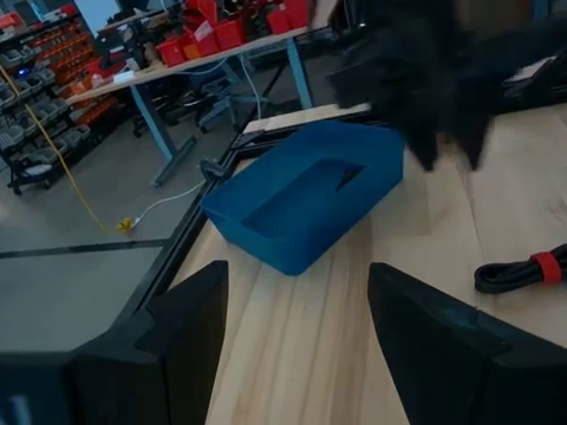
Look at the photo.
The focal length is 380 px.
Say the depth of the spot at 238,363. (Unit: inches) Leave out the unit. 15.5
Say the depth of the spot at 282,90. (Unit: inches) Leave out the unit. 151.0
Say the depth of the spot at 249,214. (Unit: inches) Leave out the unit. 24.0
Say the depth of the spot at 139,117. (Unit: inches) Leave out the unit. 187.0
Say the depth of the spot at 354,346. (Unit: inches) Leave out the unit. 14.6
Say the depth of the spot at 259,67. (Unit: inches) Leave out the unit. 187.2
